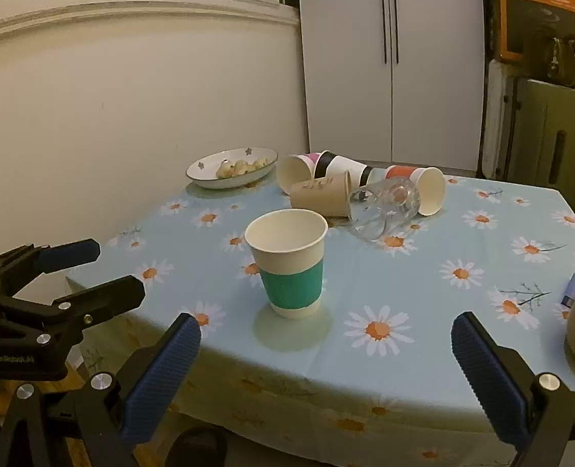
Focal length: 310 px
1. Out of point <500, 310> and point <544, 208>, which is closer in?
Point <500, 310> is in front.
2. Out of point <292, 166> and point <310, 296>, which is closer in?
Point <310, 296> is in front.
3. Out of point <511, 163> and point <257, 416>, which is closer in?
Point <257, 416> is in front.
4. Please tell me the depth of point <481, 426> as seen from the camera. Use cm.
That's 17.9 centimeters.
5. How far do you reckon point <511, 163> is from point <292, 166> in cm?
Best guess: 104.2 centimeters.
